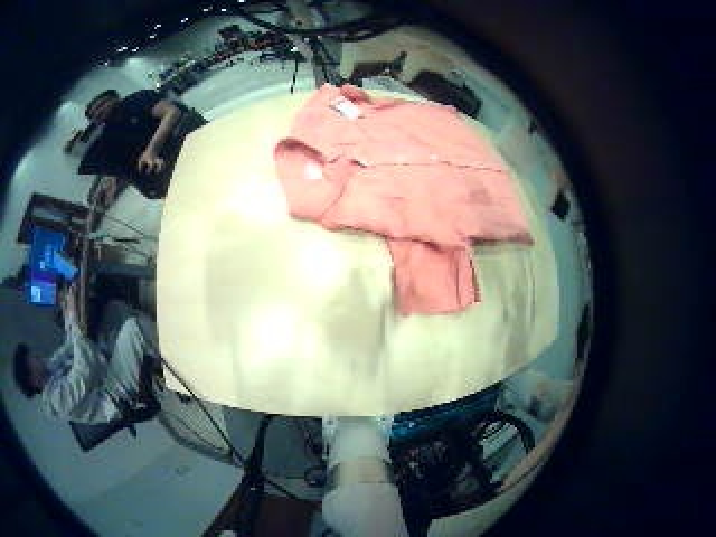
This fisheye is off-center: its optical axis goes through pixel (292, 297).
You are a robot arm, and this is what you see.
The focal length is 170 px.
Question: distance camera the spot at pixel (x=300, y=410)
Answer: 248mm.

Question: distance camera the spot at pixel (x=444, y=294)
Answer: 198mm.

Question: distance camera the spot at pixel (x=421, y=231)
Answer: 190mm.

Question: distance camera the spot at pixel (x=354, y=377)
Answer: 231mm.

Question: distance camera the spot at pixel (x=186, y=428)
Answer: 1226mm.

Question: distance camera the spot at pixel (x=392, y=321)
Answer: 221mm.

